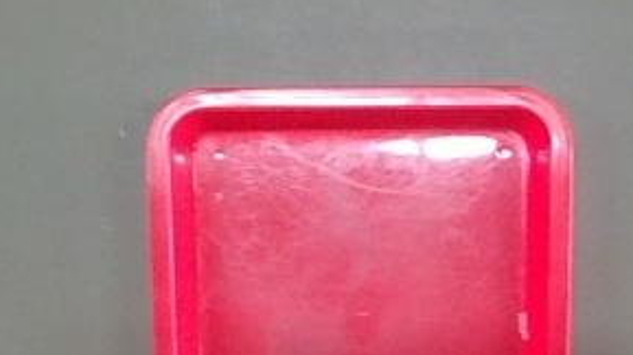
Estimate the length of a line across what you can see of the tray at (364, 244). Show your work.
Real size ≈ 26.3 cm
Edges: (156, 344), (568, 344)
Size in the image = 568 − 156 = 412 px
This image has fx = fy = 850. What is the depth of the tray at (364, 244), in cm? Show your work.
Distance from the camera = focal length × real size / size in the image = 850 × 26.3 / 412 = 54.3 cm
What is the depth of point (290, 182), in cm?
55.7
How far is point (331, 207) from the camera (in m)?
0.56
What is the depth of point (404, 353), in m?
0.57
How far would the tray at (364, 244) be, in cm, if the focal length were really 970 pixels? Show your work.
Distance from the camera = focal length × real size / size in the image = 970 × 26.3 / 412 = 61.9 cm
